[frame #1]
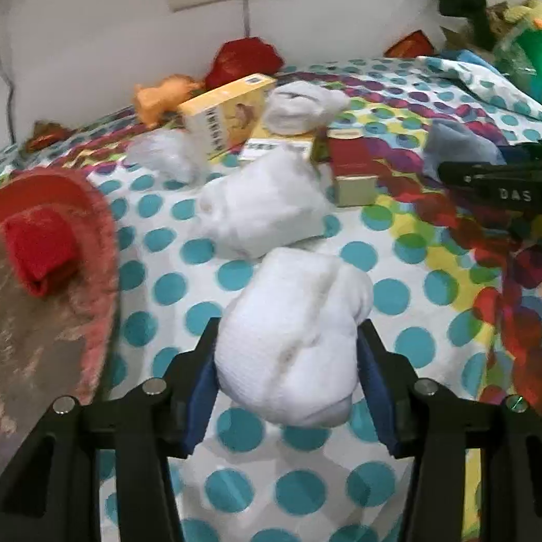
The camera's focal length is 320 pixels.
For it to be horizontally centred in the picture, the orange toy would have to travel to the right.
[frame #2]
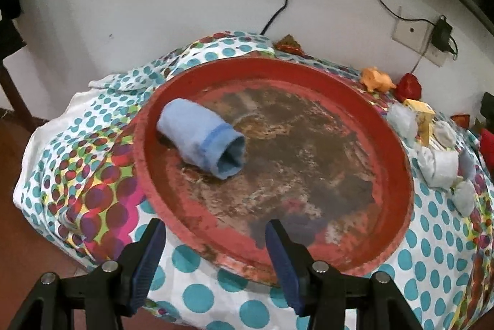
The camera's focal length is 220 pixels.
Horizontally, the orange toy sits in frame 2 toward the right.
